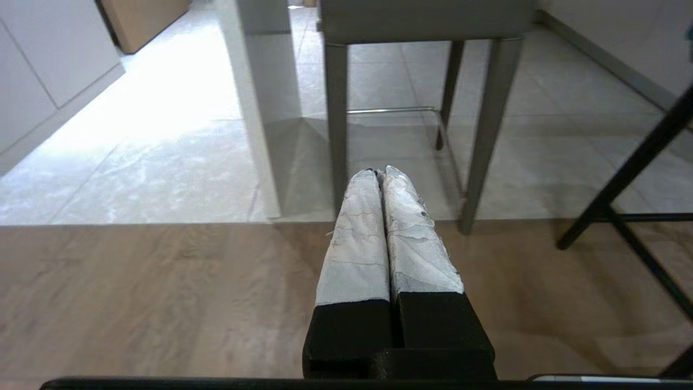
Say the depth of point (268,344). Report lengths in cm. Approximately 76.1 cm.
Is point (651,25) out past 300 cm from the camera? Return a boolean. False
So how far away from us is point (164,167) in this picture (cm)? Approximately 122.5 cm.
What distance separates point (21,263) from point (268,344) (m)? Approximately 0.740 m.
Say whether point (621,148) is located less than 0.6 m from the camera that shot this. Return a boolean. False
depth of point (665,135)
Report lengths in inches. Approximately 25.3 in.
